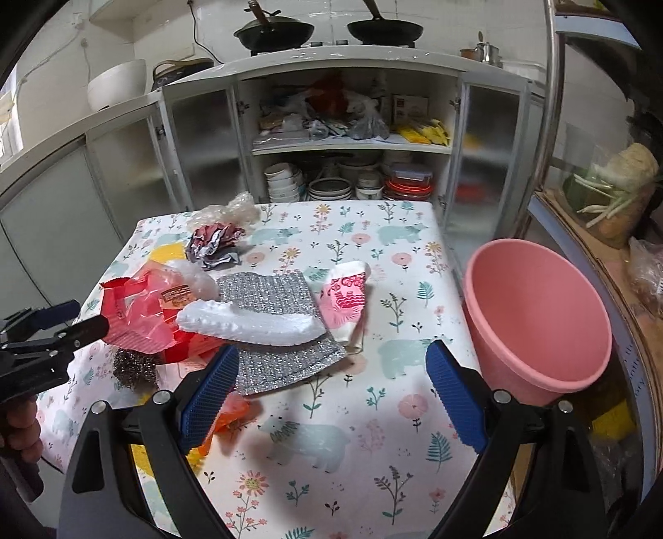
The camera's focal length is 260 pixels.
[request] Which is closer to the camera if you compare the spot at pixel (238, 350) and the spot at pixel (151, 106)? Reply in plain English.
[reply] Between the spot at pixel (238, 350) and the spot at pixel (151, 106), the one closer to the camera is the spot at pixel (238, 350).
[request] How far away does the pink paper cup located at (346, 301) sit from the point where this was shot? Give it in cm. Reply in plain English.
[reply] In camera coordinates, the pink paper cup located at (346, 301) has a depth of 21.9 cm.
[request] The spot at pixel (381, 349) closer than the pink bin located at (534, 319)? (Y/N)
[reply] Y
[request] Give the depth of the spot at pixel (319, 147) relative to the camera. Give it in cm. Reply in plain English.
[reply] The camera is separated from the spot at pixel (319, 147) by 86.3 cm.
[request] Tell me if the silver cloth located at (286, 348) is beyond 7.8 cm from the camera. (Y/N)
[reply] Y
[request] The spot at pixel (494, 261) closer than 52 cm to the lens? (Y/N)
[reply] Y
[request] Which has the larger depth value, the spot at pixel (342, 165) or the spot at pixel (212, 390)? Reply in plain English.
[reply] Out of the spot at pixel (342, 165) and the spot at pixel (212, 390), the one further from the camera is the spot at pixel (342, 165).
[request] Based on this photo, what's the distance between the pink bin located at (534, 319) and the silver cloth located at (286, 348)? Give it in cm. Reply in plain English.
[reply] A straight line from the pink bin located at (534, 319) to the silver cloth located at (286, 348) would be 38.5 cm long.
